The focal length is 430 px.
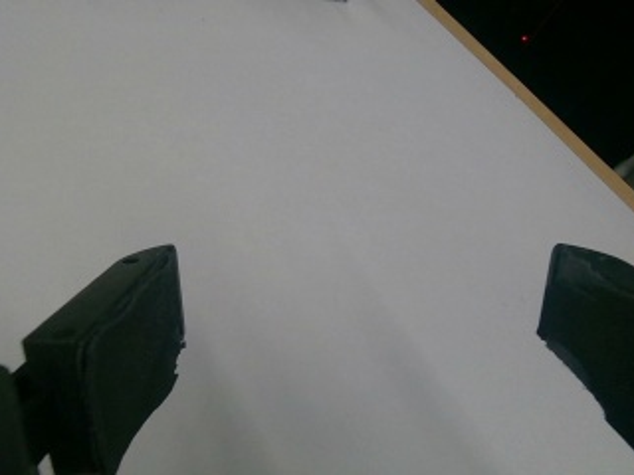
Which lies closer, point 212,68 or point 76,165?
point 76,165

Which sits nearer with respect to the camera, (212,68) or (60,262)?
(60,262)

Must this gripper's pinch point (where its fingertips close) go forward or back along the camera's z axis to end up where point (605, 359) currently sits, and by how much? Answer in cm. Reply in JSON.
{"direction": "back", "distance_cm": 3.6}

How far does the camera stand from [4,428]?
0.050 m

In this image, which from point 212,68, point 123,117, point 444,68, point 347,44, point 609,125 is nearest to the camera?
point 123,117

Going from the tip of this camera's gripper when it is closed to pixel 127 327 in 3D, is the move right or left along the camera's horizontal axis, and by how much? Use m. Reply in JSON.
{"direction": "left", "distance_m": 0.040}

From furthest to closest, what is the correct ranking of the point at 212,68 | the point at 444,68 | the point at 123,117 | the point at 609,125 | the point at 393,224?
the point at 609,125, the point at 444,68, the point at 212,68, the point at 393,224, the point at 123,117

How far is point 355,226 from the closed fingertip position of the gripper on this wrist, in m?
0.107

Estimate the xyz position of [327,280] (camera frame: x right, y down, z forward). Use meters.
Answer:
(0.005, 0.019, 0.192)

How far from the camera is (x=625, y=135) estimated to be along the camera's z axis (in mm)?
1394

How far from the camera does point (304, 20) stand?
1.088 feet

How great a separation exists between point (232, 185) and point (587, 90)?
1700 millimetres

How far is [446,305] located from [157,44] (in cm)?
21.4

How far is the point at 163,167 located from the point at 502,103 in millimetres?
313

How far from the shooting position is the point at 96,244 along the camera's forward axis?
161mm

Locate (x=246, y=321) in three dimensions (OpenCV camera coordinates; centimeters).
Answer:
(-2.7, 3.2, 16.5)

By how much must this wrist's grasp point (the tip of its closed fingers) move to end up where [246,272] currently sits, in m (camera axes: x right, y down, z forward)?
(-0.039, 0.008, 0.066)

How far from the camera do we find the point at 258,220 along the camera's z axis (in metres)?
0.197

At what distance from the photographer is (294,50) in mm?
299

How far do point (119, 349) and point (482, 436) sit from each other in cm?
16.0

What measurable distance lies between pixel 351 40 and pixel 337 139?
0.429 ft

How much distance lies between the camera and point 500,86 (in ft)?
1.327

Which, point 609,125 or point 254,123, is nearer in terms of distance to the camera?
point 254,123

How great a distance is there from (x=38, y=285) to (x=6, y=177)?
5.0 centimetres

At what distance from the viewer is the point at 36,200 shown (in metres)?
0.162

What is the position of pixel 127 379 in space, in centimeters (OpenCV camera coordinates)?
(-3.0, 2.2, 6.8)

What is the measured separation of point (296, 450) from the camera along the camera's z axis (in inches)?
5.69
